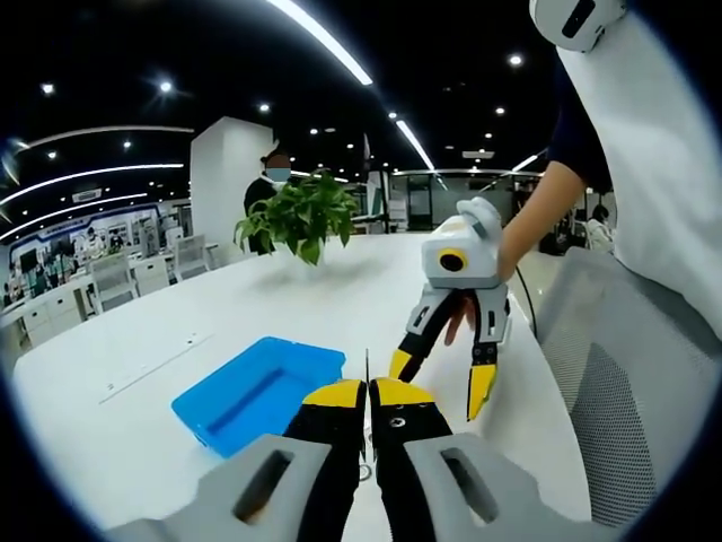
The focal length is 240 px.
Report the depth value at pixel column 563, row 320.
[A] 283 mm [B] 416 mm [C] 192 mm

A

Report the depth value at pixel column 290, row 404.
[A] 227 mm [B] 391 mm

A

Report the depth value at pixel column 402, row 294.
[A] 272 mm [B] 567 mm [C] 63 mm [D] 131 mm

B

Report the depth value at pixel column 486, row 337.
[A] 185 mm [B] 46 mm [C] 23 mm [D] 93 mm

A

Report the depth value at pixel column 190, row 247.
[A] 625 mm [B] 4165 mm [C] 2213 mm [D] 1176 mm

C

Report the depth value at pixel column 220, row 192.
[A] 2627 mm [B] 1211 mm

A

